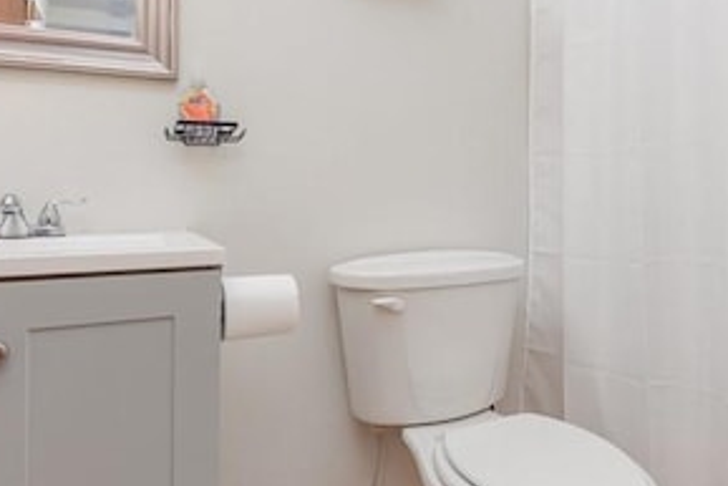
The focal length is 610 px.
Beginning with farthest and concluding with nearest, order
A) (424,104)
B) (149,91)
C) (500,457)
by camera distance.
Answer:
(424,104) > (149,91) > (500,457)

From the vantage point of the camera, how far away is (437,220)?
159 cm

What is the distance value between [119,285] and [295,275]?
575 millimetres

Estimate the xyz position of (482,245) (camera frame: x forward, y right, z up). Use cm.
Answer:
(165, 34, 0)

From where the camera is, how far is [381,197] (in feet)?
5.00

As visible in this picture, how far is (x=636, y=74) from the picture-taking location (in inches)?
52.3

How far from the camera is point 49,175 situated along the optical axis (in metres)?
1.27

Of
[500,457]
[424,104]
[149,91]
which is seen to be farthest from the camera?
[424,104]

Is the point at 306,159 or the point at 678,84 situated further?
the point at 306,159

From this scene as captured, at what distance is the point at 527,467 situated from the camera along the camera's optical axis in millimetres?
1073

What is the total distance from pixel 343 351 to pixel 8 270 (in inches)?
30.4

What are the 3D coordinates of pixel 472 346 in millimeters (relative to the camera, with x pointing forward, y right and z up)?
(1378, 258, -232)

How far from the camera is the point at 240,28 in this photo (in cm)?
138

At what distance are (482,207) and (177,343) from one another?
951mm

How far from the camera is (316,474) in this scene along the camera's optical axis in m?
1.51

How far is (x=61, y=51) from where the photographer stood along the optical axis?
4.13ft

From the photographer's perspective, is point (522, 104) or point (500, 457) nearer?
point (500, 457)

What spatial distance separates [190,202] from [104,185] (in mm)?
163

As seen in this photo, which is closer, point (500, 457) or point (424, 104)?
point (500, 457)

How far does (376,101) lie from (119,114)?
1.86ft

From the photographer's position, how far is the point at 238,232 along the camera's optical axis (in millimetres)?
1405

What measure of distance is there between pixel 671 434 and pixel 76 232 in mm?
1307

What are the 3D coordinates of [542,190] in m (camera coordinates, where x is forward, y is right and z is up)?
(1.66, 0.51, 0.15)
